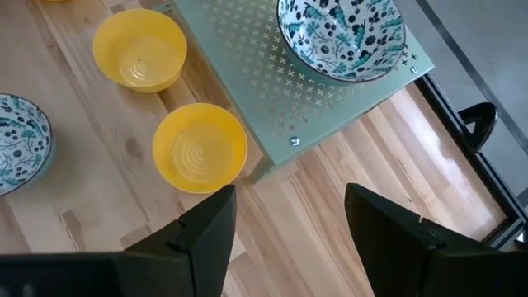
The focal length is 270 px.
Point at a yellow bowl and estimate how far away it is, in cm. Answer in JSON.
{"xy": [200, 139], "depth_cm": 39.0}
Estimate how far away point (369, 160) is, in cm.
43.7
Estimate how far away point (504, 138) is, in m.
1.504
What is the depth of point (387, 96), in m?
0.291
